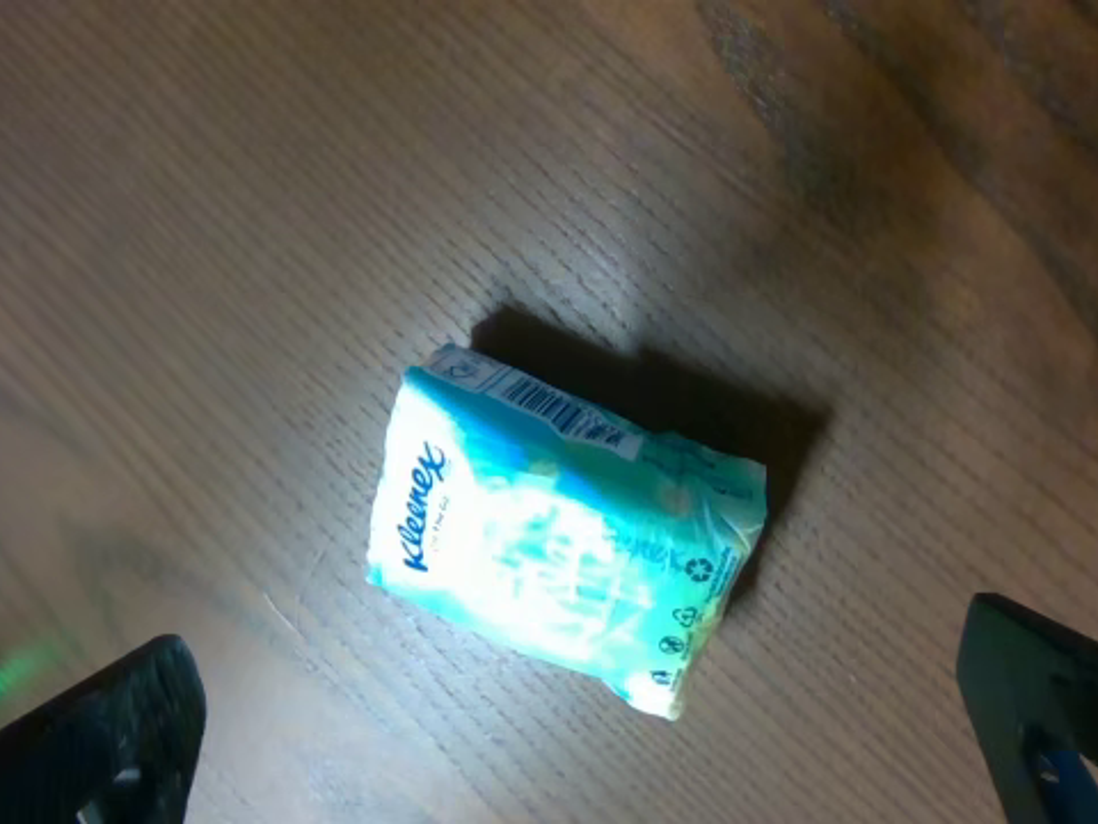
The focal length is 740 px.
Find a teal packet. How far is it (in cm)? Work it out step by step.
Position in the image: (568, 525)
Opposite edges: (384, 462), (727, 597)
Size in the image = √((727 - 384)² + (597 - 462)²) = 369 px
Physical size ≈ 7.1 cm
Distance from the camera = focal length · physical size / size in the image = 740 · 7.1 / 369 = 14.2 cm
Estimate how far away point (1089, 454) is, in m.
0.133
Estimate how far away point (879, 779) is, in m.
0.167
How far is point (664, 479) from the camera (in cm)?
13.5
